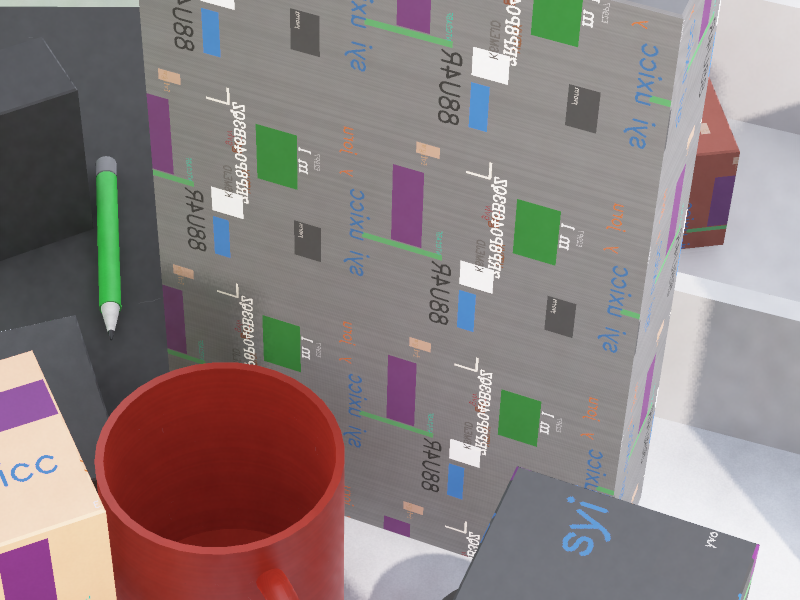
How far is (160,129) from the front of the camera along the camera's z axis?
746 millimetres

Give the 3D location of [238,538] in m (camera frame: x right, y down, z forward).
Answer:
(-0.063, 0.093, 0.846)

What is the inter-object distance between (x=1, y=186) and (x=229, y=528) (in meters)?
0.188

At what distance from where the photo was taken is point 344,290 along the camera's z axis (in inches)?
30.19

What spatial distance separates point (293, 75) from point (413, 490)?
7.73 inches

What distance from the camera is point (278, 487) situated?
2.705 feet

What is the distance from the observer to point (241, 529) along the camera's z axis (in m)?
0.849

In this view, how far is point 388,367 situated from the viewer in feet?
2.580

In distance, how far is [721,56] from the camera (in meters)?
1.002

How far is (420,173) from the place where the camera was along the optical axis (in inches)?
28.06

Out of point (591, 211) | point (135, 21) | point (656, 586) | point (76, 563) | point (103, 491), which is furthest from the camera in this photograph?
point (135, 21)

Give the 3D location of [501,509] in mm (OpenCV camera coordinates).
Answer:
(28, 58, 599)

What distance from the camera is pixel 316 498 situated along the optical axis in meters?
0.810

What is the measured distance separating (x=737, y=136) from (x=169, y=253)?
1.104ft

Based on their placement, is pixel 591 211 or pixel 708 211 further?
pixel 708 211

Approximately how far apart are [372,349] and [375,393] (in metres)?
0.023

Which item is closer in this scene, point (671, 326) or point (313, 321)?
point (313, 321)

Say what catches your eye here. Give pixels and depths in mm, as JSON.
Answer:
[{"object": "pen", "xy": [108, 242], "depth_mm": 951}]
